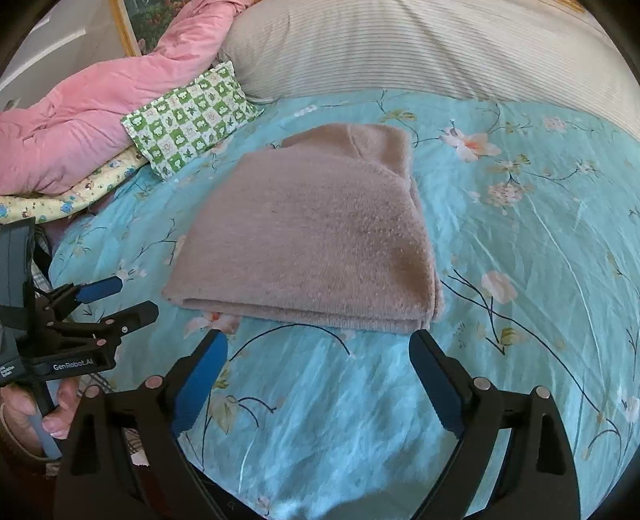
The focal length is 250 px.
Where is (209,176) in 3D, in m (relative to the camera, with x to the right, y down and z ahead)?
(-0.201, -0.169, 0.405)

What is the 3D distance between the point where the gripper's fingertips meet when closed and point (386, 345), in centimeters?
5.2

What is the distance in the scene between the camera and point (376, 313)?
14.3 cm

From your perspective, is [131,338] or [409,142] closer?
[131,338]

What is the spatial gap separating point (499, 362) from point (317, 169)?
217 mm

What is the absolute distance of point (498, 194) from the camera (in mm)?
216

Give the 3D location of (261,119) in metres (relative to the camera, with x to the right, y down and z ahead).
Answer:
(-0.143, -0.367, 0.524)

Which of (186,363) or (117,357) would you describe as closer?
(186,363)

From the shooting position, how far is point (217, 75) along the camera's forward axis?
0.463 meters

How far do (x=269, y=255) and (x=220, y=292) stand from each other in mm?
48

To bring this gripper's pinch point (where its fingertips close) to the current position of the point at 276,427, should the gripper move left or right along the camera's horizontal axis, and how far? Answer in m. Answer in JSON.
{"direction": "left", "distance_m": 0.028}

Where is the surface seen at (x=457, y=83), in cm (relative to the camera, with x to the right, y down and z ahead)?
(29.6, -39.3, 35.3)

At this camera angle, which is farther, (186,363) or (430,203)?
(430,203)

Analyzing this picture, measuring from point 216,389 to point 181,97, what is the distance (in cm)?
62.5

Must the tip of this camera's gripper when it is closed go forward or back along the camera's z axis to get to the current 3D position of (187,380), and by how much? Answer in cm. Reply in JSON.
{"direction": "back", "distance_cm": 5.9}

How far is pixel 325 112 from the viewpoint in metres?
0.450

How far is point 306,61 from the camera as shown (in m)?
0.449

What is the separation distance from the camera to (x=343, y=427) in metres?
0.126

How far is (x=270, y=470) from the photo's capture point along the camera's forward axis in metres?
0.120

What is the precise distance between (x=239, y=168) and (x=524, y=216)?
318 millimetres

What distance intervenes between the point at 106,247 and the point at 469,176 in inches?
23.87

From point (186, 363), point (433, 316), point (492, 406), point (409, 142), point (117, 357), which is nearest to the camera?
point (492, 406)

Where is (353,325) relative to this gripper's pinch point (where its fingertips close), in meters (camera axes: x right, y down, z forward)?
(0.023, 0.003, 0.033)

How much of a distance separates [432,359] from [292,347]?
0.104 metres

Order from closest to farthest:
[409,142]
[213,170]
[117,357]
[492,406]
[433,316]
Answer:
[492,406]
[433,316]
[117,357]
[409,142]
[213,170]

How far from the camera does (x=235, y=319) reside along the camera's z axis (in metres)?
0.194

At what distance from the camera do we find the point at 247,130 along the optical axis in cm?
51.4
